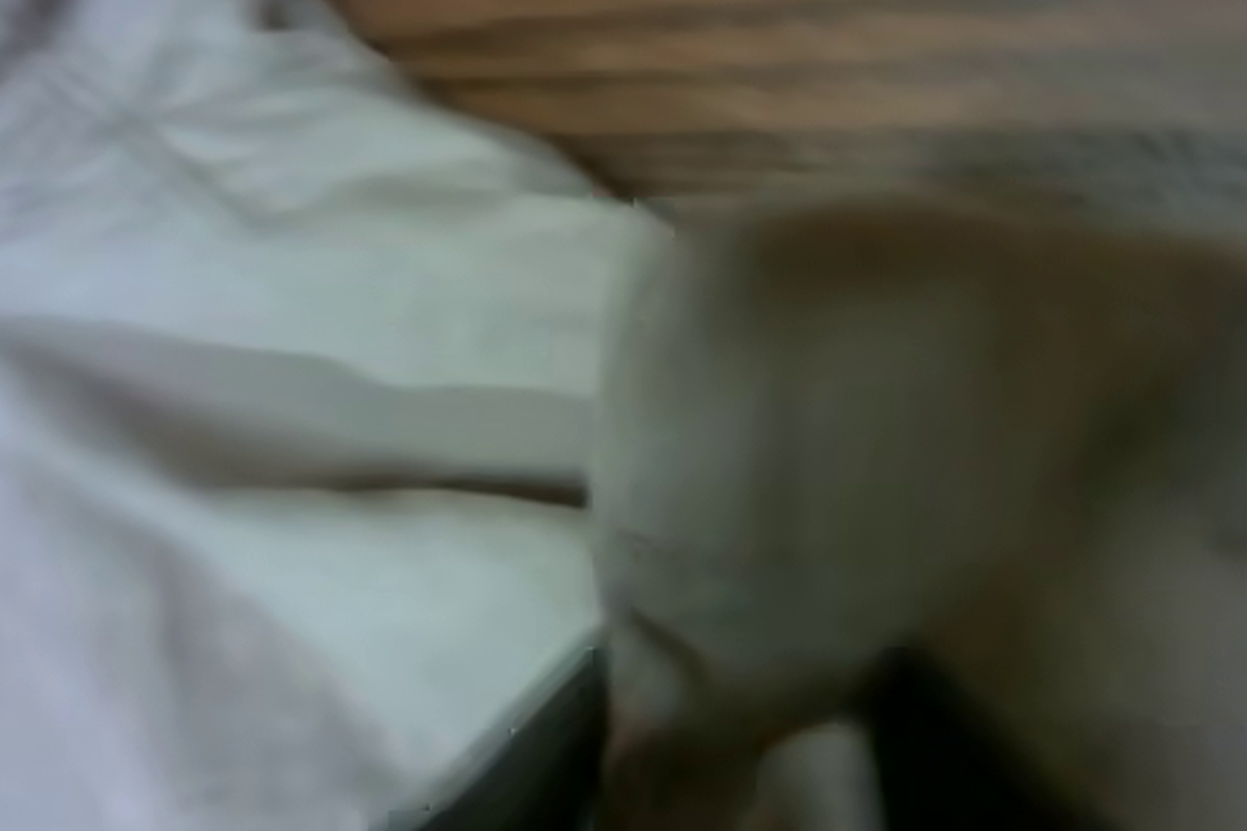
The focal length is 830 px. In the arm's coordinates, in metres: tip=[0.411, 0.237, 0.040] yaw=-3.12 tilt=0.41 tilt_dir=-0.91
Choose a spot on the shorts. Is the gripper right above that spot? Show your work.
Shorts: pixel (808, 423)
Spot straight below the gripper: (747, 672)
Error right in the picture ≈ 0.002 m
Error up in the picture ≈ 0.024 m
Picture right, in the arm's axes = (cos(yaw), sin(yaw)) = (cos(-3.12), sin(-3.12)) = (-1.000, -0.022)
Picture up, in the arm's axes = (-sin(yaw), cos(yaw)) = (0.022, -1.000)
Move = error right * picture right + error up * picture up = 0.002 * (-1.000, -0.022) + 0.024 * (0.022, -1.000) = (-0.001, -0.024) m
New position = tip + move = (0.411, 0.237) + (-0.001, -0.024) = (0.410, 0.213) m
Distance to move = sqrt((-0.001)^2 + (-0.024)^2) = 0.024 m
Lined up (within 0.02 m)? 0.024 >= 0.02, so no
